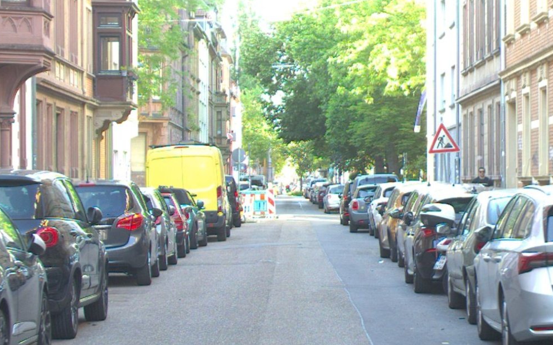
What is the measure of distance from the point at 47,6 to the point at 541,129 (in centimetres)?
1272

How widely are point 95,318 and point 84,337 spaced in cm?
255

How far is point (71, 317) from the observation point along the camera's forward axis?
18362 millimetres

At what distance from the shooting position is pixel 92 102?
187 ft

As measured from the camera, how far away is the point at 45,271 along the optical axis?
49.4 ft

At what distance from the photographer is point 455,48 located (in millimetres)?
72653

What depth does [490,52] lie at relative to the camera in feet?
192

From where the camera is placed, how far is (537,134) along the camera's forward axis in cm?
4712

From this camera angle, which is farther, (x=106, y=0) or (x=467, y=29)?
(x=467, y=29)

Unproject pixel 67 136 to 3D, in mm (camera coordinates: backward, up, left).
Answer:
(-51628, 956, 5621)

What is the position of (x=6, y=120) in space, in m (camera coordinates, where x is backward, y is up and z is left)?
(-39.82, 1.07, 5.60)

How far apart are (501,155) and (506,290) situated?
39231mm

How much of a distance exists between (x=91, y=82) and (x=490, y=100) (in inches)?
483

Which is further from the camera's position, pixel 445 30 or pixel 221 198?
pixel 445 30

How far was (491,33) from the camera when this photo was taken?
191 ft

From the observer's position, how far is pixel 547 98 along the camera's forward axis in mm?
45271

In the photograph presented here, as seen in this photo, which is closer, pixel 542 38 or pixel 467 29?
pixel 542 38

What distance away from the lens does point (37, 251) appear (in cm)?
1517

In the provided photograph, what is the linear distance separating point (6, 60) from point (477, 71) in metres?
26.5

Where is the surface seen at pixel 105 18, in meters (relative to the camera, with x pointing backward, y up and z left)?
(-61.43, 4.90, 5.49)

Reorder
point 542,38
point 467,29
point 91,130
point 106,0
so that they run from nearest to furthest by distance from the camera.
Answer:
point 542,38, point 91,130, point 106,0, point 467,29

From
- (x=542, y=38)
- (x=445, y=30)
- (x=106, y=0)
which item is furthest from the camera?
(x=445, y=30)

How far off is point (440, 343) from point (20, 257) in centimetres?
507
